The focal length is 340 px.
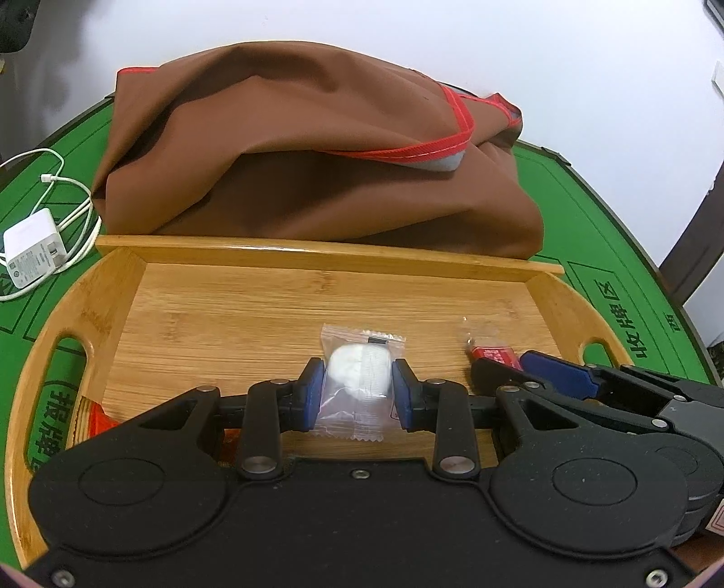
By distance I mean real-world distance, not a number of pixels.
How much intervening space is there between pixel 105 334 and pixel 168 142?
0.121 m

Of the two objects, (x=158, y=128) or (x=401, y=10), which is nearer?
(x=158, y=128)

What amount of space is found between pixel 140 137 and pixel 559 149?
0.812m

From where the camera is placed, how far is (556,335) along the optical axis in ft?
0.743

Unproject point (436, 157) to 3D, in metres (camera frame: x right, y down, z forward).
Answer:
(0.047, -0.079, 0.195)

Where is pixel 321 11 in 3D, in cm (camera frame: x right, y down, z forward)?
(-7.0, -48.8, 45.4)

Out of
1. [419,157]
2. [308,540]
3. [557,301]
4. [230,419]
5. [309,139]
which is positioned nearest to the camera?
[308,540]

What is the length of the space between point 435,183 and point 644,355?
28.5 centimetres

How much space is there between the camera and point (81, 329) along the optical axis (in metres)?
0.137

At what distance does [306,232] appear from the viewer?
220mm

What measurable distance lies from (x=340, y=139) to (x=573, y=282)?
281 mm

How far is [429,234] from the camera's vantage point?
23.4 cm

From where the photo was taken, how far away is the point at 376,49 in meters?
0.513

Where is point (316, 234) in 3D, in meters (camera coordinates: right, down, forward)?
(-0.029, -0.033, 0.222)

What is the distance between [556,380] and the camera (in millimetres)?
166

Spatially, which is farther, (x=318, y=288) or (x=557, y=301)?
(x=557, y=301)

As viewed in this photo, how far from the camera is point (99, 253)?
20.6cm

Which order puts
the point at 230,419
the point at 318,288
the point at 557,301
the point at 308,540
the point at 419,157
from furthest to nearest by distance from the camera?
the point at 557,301 > the point at 318,288 > the point at 419,157 > the point at 230,419 > the point at 308,540

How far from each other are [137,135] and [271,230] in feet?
0.397

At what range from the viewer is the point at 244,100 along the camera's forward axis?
0.589 ft

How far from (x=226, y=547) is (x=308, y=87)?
24.5 centimetres

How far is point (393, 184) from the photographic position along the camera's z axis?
209 millimetres
